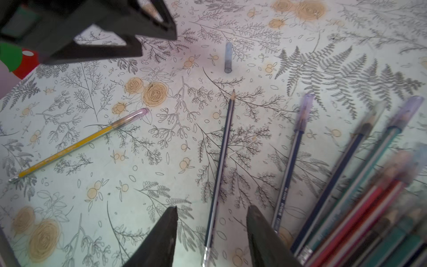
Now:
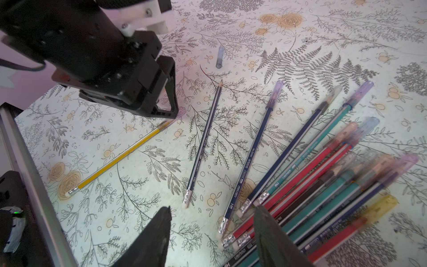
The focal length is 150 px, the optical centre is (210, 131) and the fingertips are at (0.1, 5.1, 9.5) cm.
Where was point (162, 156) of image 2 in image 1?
[166, 197]
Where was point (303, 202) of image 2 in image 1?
[357, 262]
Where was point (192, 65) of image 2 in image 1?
[192, 68]
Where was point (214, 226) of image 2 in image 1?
out of view
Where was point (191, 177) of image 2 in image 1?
[209, 227]
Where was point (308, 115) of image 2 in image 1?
[346, 139]
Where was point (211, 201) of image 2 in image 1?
[237, 259]
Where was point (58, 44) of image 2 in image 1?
out of view
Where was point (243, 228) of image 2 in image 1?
out of view
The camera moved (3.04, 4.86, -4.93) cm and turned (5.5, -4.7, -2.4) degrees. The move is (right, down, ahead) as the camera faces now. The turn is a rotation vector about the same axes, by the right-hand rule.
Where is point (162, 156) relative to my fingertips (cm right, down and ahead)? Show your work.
Same point in image 1: (166, 197)
Lens distortion: small
Corrected for the turn = (166, 197) rotated by (-5.5, 4.7, 2.4) degrees = (174, 212)
Parallax in y = 212 − 156 = 56 px
Pixels from centre = 212 − 131 = 81 px
Depth = (focal length × move down − pixels from centre × move ahead) ÷ parallax = (150 × 4.86 − 81 × (-4.93)) ÷ 56 = (729 − (-399.33)) ÷ 56 = 1128.33 ÷ 56 = 20.1 cm
Right of the camera ≈ -6.6 cm
Down from the camera ≈ 3.2 cm
From the fingertips = (right, down, depth) − fingertips = (-6.6, 3.2, 20.1) − (0.1, 5.1, 9.5) = (-6.7, -1.9, 10.6) cm
If I closed now, would that point be between the fingertips? no
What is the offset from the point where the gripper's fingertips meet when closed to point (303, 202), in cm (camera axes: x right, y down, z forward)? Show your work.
Same point in image 1: (357, 262)
Lens distortion: small
Corrected for the turn = (357, 262) rotated by (-5.5, 4.7, 2.4) degrees = (394, 313)
Parallax in y = 313 − 202 = 111 px
Pixels from centre = 313 − 131 = 182 px
Depth = (focal length × move down − pixels from centre × move ahead) ÷ parallax = (150 × 4.86 − 182 × (-4.93)) ÷ 111 = (729 − (-897.26)) ÷ 111 = 1626.26 ÷ 111 = 14.7 cm
Right of the camera ≈ 9.1 cm
Down from the camera ≈ 6.5 cm
From the fingertips = (right, down, depth) − fingertips = (9.1, 6.5, 14.7) − (0.1, 5.1, 9.5) = (9.0, 1.4, 5.2) cm
If I closed now, would that point be between the fingertips? no
